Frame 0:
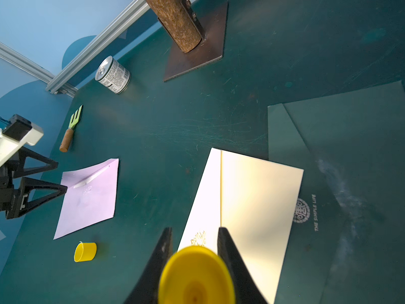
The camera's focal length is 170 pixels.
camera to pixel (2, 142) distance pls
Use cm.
As far as I can tell, pixel (2, 142) is 26.1 cm from the camera.
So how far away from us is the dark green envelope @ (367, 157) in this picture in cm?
The photo places the dark green envelope @ (367, 157) at a depth of 16.3 cm.
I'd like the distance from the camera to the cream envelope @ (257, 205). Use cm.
From the lens, the cream envelope @ (257, 205) is about 19.5 cm away.
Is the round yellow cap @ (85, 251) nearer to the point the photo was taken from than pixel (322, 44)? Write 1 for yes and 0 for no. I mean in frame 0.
0
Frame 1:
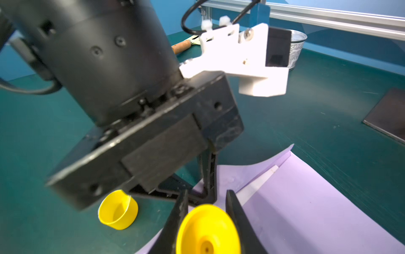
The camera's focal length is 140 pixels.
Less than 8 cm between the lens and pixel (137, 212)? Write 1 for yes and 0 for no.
0
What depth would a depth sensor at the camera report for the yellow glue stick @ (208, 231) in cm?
Relative to the camera, the yellow glue stick @ (208, 231) sits at a depth of 6.6 cm.
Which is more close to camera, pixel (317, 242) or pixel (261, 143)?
Between pixel (317, 242) and pixel (261, 143), the one more in the foreground is pixel (317, 242).
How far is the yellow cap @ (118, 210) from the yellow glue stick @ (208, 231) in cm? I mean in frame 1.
The segment joining the yellow cap @ (118, 210) and the yellow glue stick @ (208, 231) has a length of 12.8 cm.
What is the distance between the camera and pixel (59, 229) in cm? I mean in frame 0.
Relative to the camera, pixel (59, 229) sits at a depth of 39.0 cm.
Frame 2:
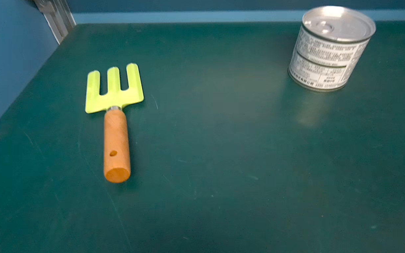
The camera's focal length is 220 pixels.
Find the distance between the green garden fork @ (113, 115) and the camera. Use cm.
The green garden fork @ (113, 115) appears at a camera distance of 23.1 cm.
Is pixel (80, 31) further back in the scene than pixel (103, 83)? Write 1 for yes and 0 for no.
1
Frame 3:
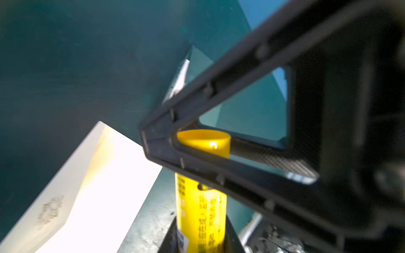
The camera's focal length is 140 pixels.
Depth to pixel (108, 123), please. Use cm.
The range from the camera to pixel (108, 123) is 20.9 cm.
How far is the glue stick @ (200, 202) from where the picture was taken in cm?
The z-distance from the camera to the glue stick @ (200, 202) is 6.4 cm.
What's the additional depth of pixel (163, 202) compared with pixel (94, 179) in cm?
From the camera, pixel (163, 202) is more distant than pixel (94, 179) by 3.6 cm.
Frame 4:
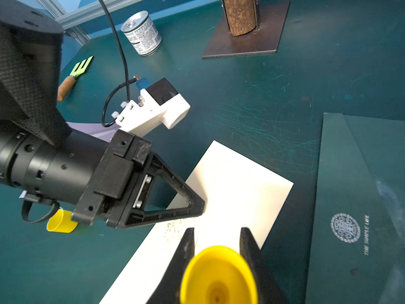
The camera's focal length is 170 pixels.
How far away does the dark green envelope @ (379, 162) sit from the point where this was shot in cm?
In camera coordinates, the dark green envelope @ (379, 162) has a depth of 15.6 cm.
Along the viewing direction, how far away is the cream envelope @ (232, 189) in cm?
Measured from the camera, the cream envelope @ (232, 189) is 20.0 cm away.
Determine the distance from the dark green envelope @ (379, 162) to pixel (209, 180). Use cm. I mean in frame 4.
The straight-line distance between the dark green envelope @ (379, 162) and pixel (209, 180) is 17.4 cm.
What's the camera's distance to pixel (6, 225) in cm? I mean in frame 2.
The z-distance from the camera to pixel (6, 225) is 18.6 cm.
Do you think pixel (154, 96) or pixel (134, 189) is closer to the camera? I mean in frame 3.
Pixel (154, 96) and pixel (134, 189) differ in depth, and the closer of them is pixel (134, 189).
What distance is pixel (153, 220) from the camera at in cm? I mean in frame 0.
The range from the camera to pixel (153, 220) is 25.9 cm.
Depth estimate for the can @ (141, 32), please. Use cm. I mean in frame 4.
Looking through the camera, the can @ (141, 32) is about 39.9 cm away.
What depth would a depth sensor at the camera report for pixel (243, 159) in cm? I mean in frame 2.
The camera depth at pixel (243, 159) is 21.7 cm.
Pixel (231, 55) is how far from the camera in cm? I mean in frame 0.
The camera depth at pixel (231, 55) is 29.4 cm.
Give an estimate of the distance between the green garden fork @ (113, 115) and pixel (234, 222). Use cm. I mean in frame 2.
In the real scene, the green garden fork @ (113, 115) and pixel (234, 222) are separated by 15.5 cm, point to point.
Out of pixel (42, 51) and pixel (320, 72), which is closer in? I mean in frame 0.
In the depth comparison of pixel (42, 51) and pixel (320, 72), the closer one is pixel (320, 72).
